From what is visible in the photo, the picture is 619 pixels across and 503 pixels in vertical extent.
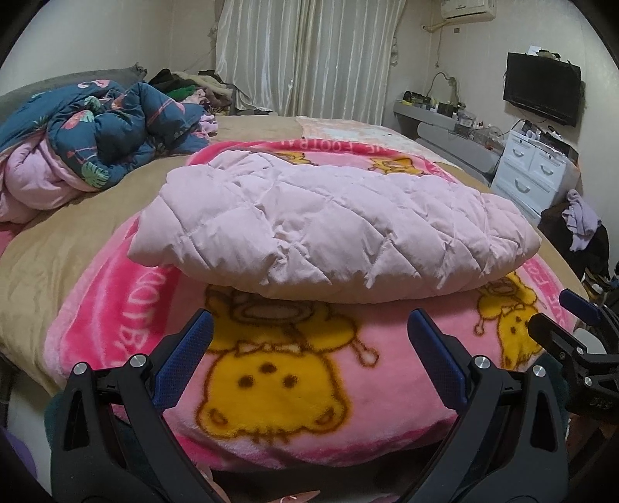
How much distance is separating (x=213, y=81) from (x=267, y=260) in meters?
2.661

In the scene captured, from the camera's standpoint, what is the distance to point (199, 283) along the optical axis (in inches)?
10.65

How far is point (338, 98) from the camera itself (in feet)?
8.075

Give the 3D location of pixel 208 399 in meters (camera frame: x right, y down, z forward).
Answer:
(-0.096, 0.146, 0.179)

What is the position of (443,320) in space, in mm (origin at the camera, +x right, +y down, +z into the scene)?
(170, 93, 257)

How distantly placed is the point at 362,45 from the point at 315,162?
8.503 ft

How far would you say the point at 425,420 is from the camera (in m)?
0.171

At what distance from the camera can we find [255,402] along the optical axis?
0.604 feet

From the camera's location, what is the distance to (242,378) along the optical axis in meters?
0.198

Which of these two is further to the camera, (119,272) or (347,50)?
(347,50)

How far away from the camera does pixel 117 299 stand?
0.220 m

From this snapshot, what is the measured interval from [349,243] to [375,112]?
3.004 metres

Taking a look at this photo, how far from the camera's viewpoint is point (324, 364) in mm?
216

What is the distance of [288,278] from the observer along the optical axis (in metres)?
0.208

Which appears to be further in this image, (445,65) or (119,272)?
(445,65)

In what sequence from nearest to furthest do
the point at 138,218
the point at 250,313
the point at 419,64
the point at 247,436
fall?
1. the point at 247,436
2. the point at 250,313
3. the point at 138,218
4. the point at 419,64

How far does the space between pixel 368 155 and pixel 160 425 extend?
0.895 m

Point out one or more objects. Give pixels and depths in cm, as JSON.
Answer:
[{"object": "folded pink quilted jacket", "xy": [329, 224], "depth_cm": 22.9}, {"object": "pink cartoon blanket", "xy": [279, 391], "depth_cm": 19.3}]
